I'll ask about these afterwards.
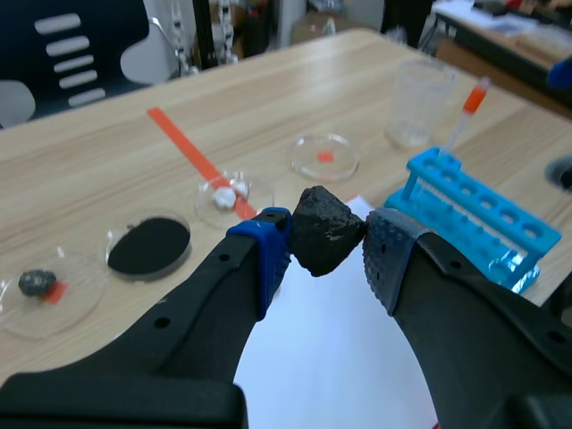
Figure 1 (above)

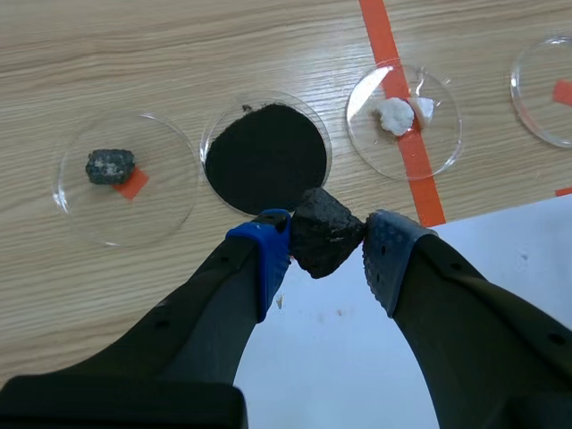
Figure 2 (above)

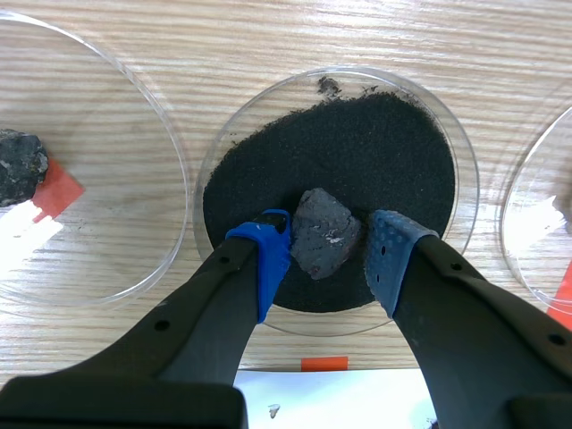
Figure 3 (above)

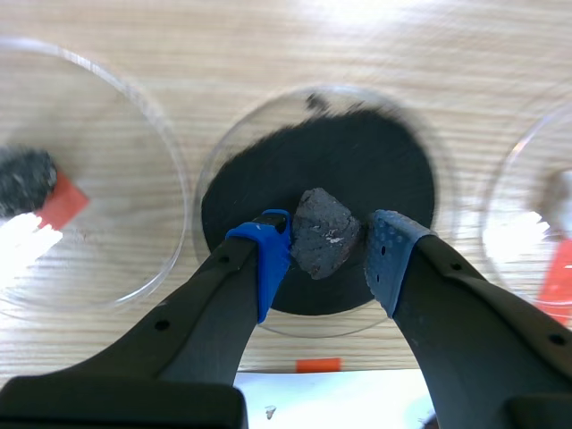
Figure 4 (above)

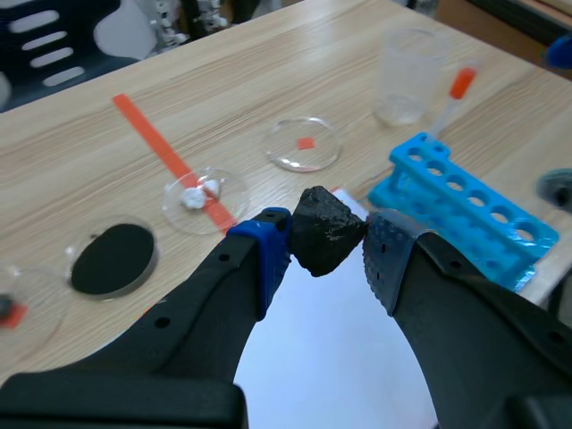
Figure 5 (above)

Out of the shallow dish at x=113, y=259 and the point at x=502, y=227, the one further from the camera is the shallow dish at x=113, y=259.
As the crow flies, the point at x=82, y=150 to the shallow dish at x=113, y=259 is 17.7 cm.
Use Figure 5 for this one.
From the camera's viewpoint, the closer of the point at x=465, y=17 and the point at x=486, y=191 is the point at x=486, y=191.
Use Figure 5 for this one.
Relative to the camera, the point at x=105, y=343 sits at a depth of 29.5 cm.
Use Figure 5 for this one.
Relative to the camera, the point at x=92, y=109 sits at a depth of 47.6 cm.
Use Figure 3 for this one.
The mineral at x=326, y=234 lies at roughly 13.6 cm from the camera.
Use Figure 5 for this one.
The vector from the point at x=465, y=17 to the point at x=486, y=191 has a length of 80.8 cm.
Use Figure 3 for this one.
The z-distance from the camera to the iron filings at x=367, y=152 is 11.8 cm.
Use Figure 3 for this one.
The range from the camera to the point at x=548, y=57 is 11.4 cm.
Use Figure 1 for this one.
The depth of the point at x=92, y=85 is 106.7 cm.
